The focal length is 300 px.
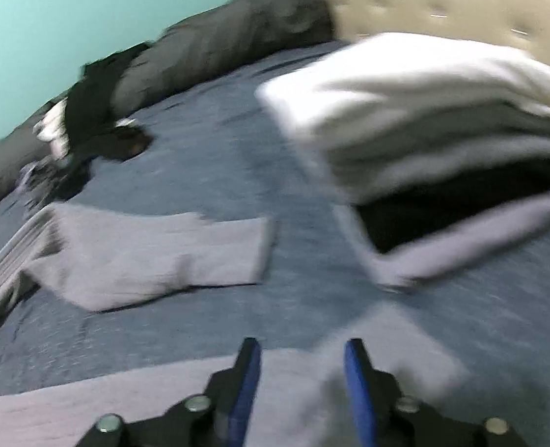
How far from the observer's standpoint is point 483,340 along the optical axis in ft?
0.525

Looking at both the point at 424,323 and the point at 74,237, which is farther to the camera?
the point at 74,237

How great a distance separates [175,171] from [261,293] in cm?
30.6

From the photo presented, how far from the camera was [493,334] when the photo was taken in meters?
0.159

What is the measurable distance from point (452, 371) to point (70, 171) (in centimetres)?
79.7

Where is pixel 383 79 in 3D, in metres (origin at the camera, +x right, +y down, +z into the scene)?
(0.056, -0.080, 0.144)

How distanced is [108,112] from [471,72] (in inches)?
37.06

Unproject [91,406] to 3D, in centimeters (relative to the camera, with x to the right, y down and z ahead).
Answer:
(-17.0, 15.2, 19.4)

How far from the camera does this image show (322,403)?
16.8 cm

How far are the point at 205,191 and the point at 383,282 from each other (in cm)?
27.3

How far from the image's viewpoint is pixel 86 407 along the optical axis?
194 millimetres

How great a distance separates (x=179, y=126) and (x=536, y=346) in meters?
0.690

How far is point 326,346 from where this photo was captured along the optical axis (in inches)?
7.72

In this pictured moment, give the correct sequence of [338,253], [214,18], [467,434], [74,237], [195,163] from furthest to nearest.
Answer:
[214,18], [195,163], [74,237], [338,253], [467,434]

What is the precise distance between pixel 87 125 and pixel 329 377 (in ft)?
3.112

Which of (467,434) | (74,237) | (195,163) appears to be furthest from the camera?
(195,163)

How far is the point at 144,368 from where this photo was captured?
0.226 m

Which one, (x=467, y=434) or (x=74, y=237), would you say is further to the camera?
(x=74, y=237)

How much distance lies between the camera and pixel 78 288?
327mm

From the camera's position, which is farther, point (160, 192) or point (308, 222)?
point (160, 192)

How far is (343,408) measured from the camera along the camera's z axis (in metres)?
0.161

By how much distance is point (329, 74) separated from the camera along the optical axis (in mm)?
156

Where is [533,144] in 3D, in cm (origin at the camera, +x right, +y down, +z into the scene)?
(18.8, -6.9, 15.8)
